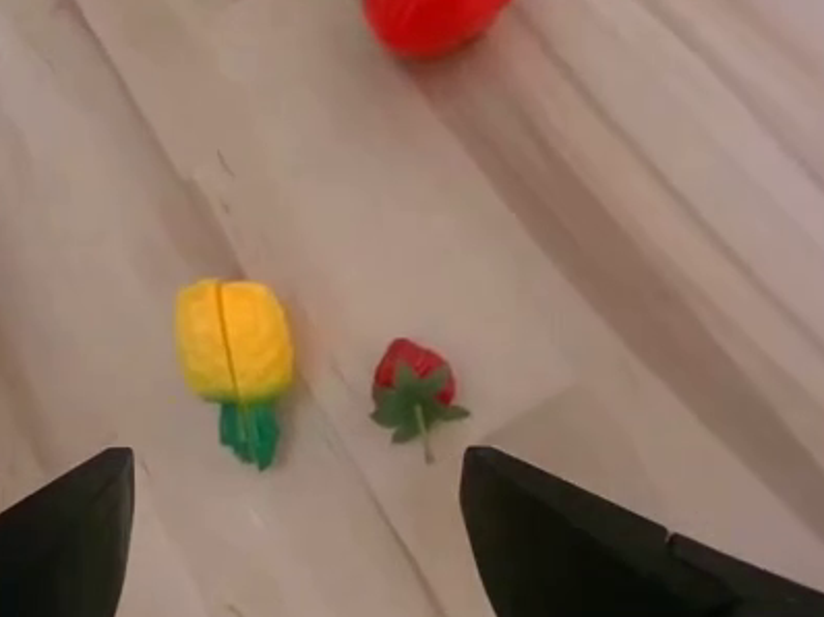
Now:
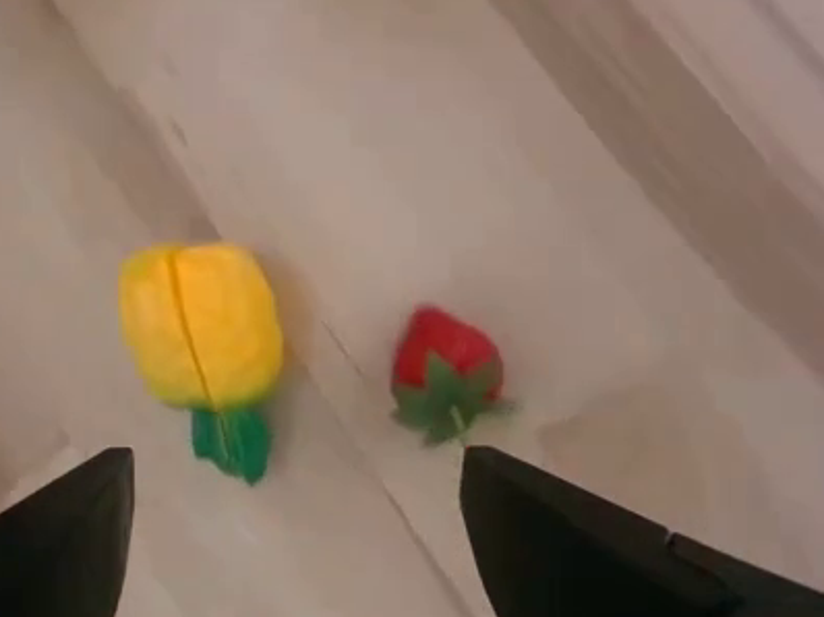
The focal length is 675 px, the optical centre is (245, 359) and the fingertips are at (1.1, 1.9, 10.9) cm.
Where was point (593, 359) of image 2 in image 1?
[521, 382]
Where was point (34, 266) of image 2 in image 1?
[104, 300]
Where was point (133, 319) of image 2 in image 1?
[186, 326]
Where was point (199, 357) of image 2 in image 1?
[233, 357]
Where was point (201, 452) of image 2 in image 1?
[225, 439]
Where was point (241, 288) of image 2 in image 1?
[266, 311]
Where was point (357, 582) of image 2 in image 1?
[339, 557]
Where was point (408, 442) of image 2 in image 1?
[382, 440]
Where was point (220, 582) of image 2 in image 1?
[229, 555]
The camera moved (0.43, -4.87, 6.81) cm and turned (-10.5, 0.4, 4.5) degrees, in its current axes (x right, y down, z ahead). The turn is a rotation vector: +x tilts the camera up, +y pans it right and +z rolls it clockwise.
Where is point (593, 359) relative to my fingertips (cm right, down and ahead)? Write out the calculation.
Same point in image 1: (521, 382)
Lens distortion: small
Corrected for the turn = (521, 382) rotated by (10.5, -0.4, -4.5) degrees = (515, 236)
Parallax in y = 236 - 359 = -123 px
Pixels from centre = 236 - 359 = -123 px
Depth = (focal length × move down - pixels from centre × move ahead) / parallax = (675 × (-4.87) - (-123) × 6.81) / (-123) = (-3287.25 - (-837.63)) / (-123) = -2449.62 / (-123) = 19.9 cm
Right of the camera = (x - centre x) × depth / focal length = (593 - 245) × 19.9 / 675 = 10.3 cm
Down from the camera = (y - centre y) × depth / focal length = (359 - 359) × 19.9 / 675 = 0.0 cm
Offset = (right, down, depth) - fingertips = (10.3, 0.0, 19.9) - (1.1, 1.9, 10.9) = (9.2, -1.9, 9.0) cm
Would the fingertips close on that exact spot? no
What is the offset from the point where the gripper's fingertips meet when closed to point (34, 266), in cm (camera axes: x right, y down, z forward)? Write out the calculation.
Same point in image 1: (104, 300)
Lens distortion: small
Corrected for the turn = (104, 300) rotated by (10.5, -0.4, -4.5) degrees = (85, 184)
Parallax in y = 184 - 266 = -82 px
Pixels from centre = 184 - 359 = -175 px
Depth = (focal length × move down - pixels from centre × move ahead) / parallax = (675 × (-4.87) - (-175) × 6.81) / (-82) = (-3287.25 - (-1191.75)) / (-82) = -2095.5 / (-82) = 25.6 cm
Right of the camera = (x - centre x) × depth / focal length = (34 - 245) × 25.6 / 675 = -8.0 cm
Down from the camera = (y - centre y) × depth / focal length = (266 - 359) × 25.6 / 675 = -3.5 cm
Offset = (right, down, depth) - fingertips = (-8.0, -3.5, 25.6) - (1.1, 1.9, 10.9) = (-9.1, -5.4, 14.7) cm
Would the fingertips close on that exact spot? no
